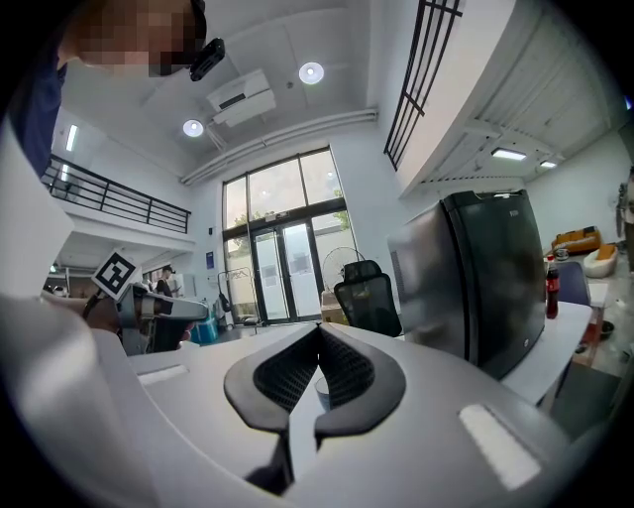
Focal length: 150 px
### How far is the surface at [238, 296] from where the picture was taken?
364 centimetres

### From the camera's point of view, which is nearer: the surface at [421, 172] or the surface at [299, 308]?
the surface at [421, 172]

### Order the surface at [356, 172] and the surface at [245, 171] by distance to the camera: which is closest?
the surface at [356, 172]

